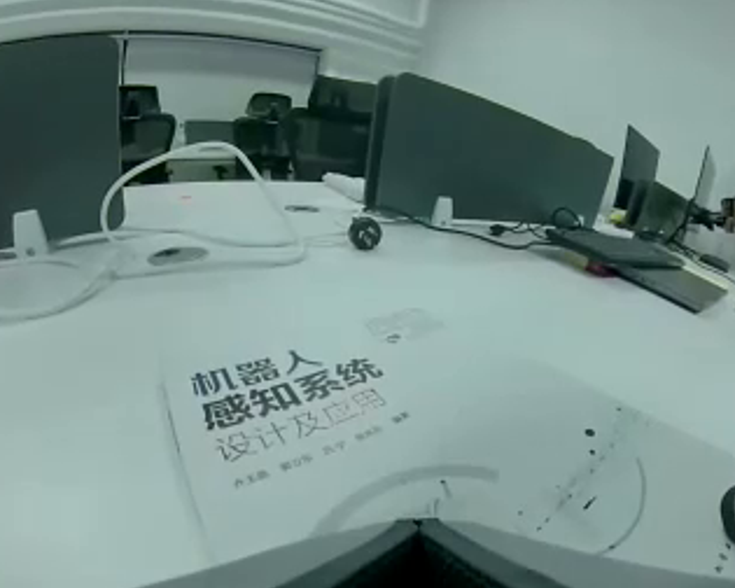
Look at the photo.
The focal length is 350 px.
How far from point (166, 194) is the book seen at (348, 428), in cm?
80.2 cm
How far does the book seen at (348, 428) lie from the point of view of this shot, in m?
0.155 m
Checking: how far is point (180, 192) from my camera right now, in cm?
78.8 cm
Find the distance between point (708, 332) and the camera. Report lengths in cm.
36.6 cm
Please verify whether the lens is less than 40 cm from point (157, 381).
yes
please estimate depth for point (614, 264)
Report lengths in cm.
49.7 cm
